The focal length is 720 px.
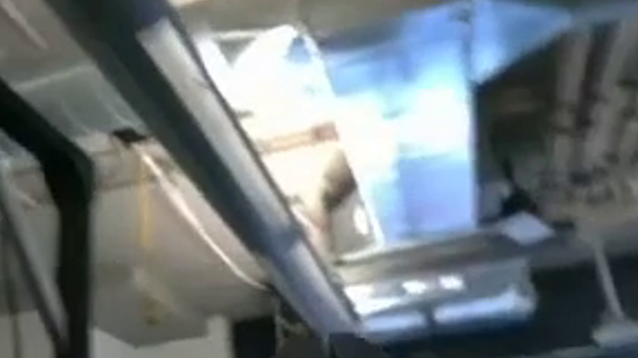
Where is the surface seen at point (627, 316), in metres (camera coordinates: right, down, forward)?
(2.010, 0.906, 4.807)

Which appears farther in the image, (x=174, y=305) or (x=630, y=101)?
(x=174, y=305)

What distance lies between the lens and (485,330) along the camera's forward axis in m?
5.214

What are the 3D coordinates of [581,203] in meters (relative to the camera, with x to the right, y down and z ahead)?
(1.473, 0.145, 4.201)

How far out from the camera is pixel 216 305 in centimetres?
512.1

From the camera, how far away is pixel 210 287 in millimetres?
4927

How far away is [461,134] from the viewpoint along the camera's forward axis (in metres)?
2.688

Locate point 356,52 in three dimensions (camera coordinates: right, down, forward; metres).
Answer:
(0.107, -0.371, 2.198)

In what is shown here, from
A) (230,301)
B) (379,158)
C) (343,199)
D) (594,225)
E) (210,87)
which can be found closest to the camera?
(210,87)

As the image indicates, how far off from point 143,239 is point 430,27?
260.5cm

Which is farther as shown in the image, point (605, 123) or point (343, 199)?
point (343, 199)

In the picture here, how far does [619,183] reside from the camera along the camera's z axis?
410.7 cm

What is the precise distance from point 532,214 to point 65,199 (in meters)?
3.475

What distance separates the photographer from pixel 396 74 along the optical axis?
2323 mm

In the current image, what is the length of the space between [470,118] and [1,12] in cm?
166.5

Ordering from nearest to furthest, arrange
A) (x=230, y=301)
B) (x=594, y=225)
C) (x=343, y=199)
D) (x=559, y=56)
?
(x=559, y=56)
(x=343, y=199)
(x=594, y=225)
(x=230, y=301)

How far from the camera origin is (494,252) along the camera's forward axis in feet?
14.353

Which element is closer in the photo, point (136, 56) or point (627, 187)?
point (136, 56)

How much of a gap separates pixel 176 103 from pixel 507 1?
991 mm

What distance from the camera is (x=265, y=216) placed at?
2310 mm

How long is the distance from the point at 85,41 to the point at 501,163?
269.9 centimetres

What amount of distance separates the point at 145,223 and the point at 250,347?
1.652 metres

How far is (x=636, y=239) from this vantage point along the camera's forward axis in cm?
489.4
